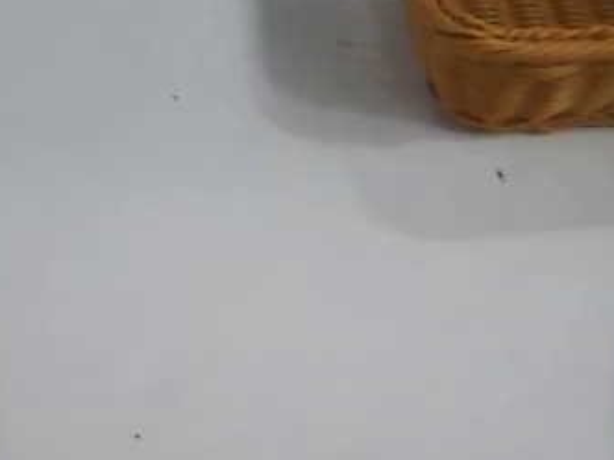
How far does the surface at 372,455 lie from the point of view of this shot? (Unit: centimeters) I'd say 35.6 centimeters.
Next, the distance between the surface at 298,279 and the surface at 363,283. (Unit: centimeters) Looks like 2.7 centimeters.
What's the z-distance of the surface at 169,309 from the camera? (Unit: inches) Estimated at 15.0 inches.
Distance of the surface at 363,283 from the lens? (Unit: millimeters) About 395 millimeters.
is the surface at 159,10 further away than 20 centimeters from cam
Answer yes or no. yes
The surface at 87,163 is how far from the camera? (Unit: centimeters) Estimated at 41.7 centimeters.
